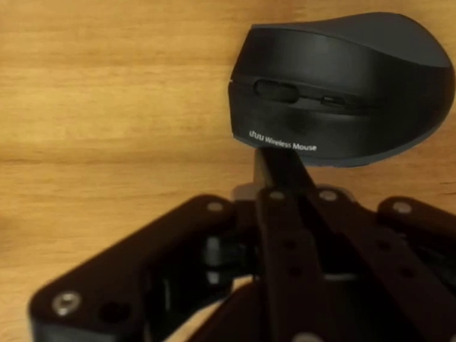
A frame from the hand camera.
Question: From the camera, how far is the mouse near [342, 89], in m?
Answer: 0.179 meters

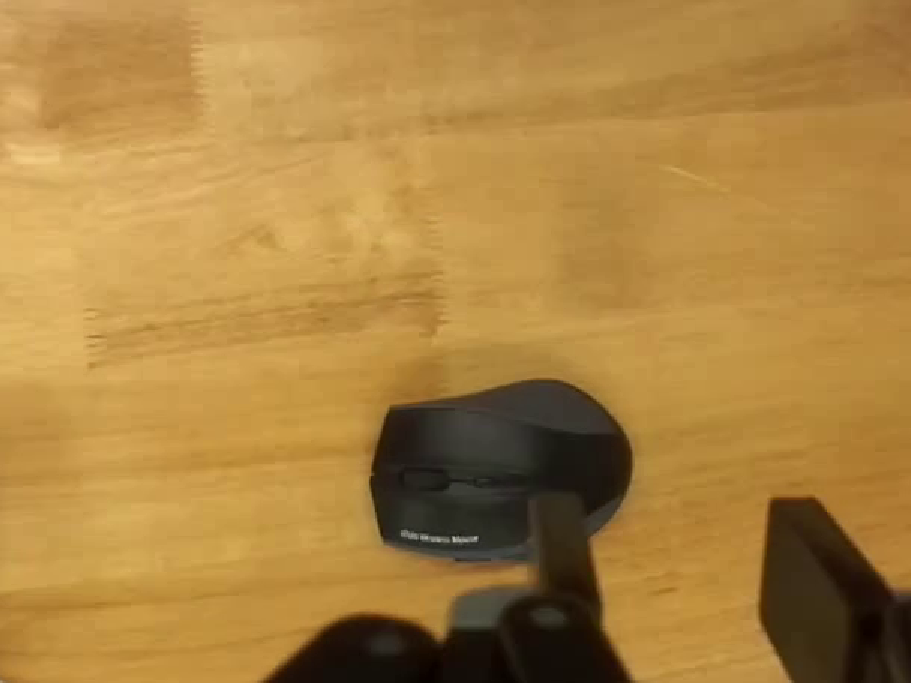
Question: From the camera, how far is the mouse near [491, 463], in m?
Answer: 0.403 meters

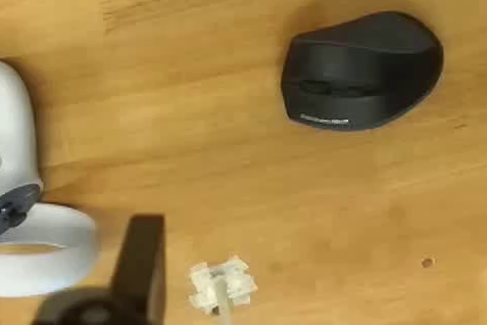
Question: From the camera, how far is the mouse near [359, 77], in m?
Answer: 0.444 meters

